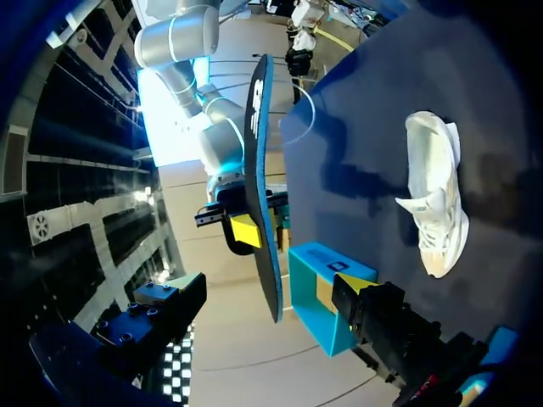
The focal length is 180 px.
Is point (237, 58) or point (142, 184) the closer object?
point (237, 58)

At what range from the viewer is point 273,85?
195.7cm

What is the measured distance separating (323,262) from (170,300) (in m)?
0.544

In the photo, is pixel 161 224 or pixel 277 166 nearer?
pixel 277 166

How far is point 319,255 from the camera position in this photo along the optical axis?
609 millimetres

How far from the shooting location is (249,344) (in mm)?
1724

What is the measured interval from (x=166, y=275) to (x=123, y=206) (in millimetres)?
3571

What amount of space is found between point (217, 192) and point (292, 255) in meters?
0.559

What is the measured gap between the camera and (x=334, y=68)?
1.410ft

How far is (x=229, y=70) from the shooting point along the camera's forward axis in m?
1.778

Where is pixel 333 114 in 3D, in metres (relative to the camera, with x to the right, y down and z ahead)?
(0.213, -0.312, 0.512)

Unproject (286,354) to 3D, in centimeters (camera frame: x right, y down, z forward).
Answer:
(18.9, 166.6, 152.3)

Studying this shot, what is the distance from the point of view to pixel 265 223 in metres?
0.128

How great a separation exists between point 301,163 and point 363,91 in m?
0.470

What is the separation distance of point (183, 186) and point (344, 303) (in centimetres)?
223.3

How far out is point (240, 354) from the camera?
1.551m

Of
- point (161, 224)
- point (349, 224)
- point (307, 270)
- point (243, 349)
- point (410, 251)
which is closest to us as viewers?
point (410, 251)

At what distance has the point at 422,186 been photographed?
0.664ft

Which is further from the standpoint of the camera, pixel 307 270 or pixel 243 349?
pixel 243 349

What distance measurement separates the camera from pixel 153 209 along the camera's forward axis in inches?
224.78

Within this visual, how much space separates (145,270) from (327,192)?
6.553m

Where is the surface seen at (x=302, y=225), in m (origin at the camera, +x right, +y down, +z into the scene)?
(0.165, 0.087, 0.891)

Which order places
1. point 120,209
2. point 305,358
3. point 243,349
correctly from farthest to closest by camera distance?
point 120,209 > point 243,349 > point 305,358
